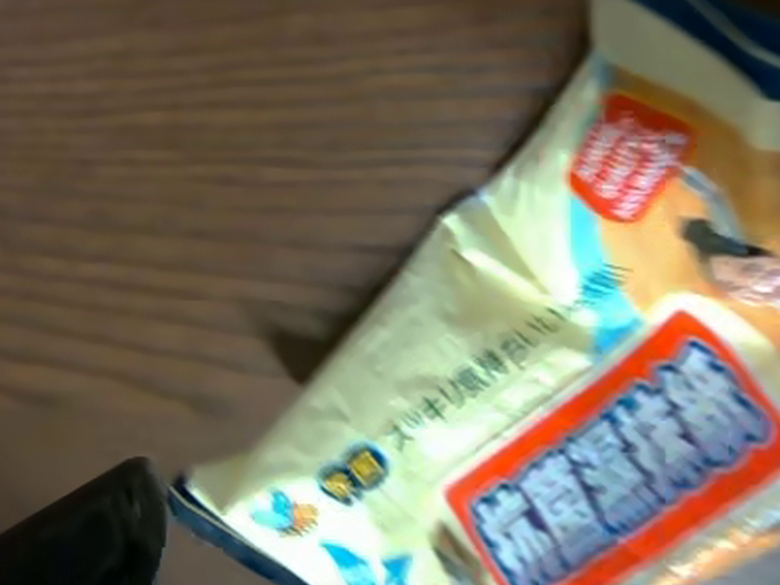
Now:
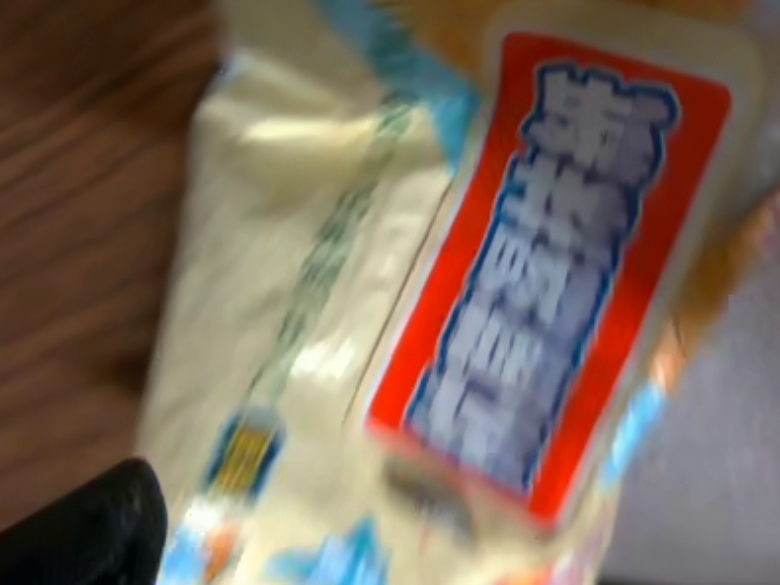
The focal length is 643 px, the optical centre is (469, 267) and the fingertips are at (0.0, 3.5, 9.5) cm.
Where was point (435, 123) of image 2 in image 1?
[598, 322]
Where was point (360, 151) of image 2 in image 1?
[536, 309]
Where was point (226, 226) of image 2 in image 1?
[423, 314]
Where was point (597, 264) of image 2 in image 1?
[659, 494]
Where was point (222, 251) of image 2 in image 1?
[411, 329]
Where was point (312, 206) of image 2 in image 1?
[486, 333]
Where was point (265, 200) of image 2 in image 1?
[457, 311]
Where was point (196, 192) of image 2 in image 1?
[414, 273]
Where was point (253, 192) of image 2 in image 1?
[452, 301]
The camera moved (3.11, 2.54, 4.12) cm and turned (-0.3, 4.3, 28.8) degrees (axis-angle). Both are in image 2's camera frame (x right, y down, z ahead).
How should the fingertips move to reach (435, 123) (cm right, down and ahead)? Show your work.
Same point in image 1: (598, 322)
Lens distortion: small
Corrected for the turn = (598, 322) rotated by (0.3, -4.3, -28.8) degrees = (560, 262)
Disparity in y = 262 - 123 = 139 px
Pixels from centre = 262 - 267 = -5 px
Depth = (focal length * move down - pixels from centre * move ahead) / disparity = (643 * 2.54 - (-5) * 4.12) / 139 = (1633.22 - (-20.6)) / 139 = 1653.82 / 139 = 11.9 cm
Right of the camera = (x - centre x) * depth / focal length = (435 - 469) * 11.9 / 643 = -0.6 cm
Down from the camera = (y - centre y) * depth / focal length = (123 - 267) * 11.9 / 643 = -2.7 cm
From the fingertips = (right, down, depth) - fingertips = (-0.6, -2.7, 11.9) - (0.0, 3.5, 9.5) = (-0.6, -6.2, 2.4) cm
Between the fingers? no
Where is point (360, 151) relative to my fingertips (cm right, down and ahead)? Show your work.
Same point in image 1: (536, 309)
Lens distortion: small
Corrected for the turn = (536, 309) rotated by (0.3, -4.3, -28.8) degrees = (501, 280)
Disparity in x = 501 - 360 = 141 px
Pixels from centre = 501 - 469 = 32 px
Depth = (focal length * move right - pixels from centre * move ahead) / disparity = (643 * 3.11 - 32 * 4.12) / 141 = (1999.73 - 131.84) / 141 = 1867.89 / 141 = 13.2 cm
Right of the camera = (x - centre x) * depth / focal length = (360 - 469) * 13.2 / 643 = -2.2 cm
Down from the camera = (y - centre y) * depth / focal length = (151 - 267) * 13.2 / 643 = -2.4 cm
From the fingertips = (right, down, depth) - fingertips = (-2.2, -2.4, 13.2) - (0.0, 3.5, 9.5) = (-2.2, -5.9, 3.7) cm
Between the fingers? no
